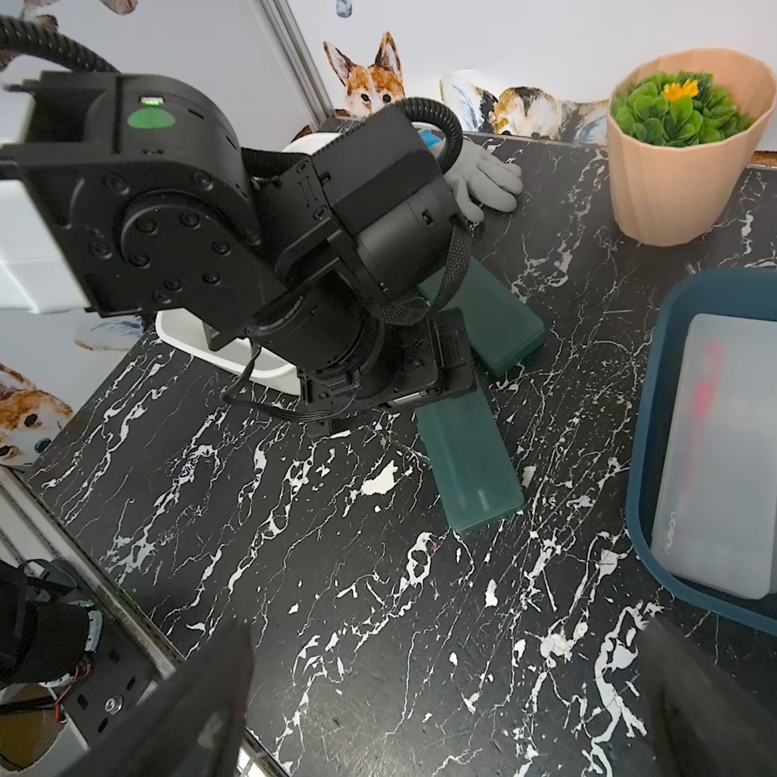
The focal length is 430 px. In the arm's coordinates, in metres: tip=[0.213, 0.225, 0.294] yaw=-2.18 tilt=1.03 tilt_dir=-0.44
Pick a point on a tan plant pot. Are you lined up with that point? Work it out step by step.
Tan plant pot: pixel (669, 184)
Spot straight below the gripper: (547, 666)
Error right in the picture ≈ 0.154 m
Error up in the picture ≈ 0.354 m
Picture right, in the arm's axes = (cos(yaw), sin(yaw)) = (cos(-2.18), sin(-2.18)) = (-0.572, -0.820)
Picture up, in the arm's axes = (-sin(yaw), cos(yaw)) = (0.820, -0.572)
Move = error right × picture right + error up × picture up = 0.154 × (-0.572, -0.820) + 0.354 × (0.820, -0.572) = (0.202, -0.329) m
New position = tip + move = (0.213, 0.225) + (0.202, -0.329) = (0.415, -0.104) m
Length of the move = √(0.202² + (-0.329)²) = 0.386 m
Lined up (within 0.02 m)? 0.386 ≥ 0.02, so no
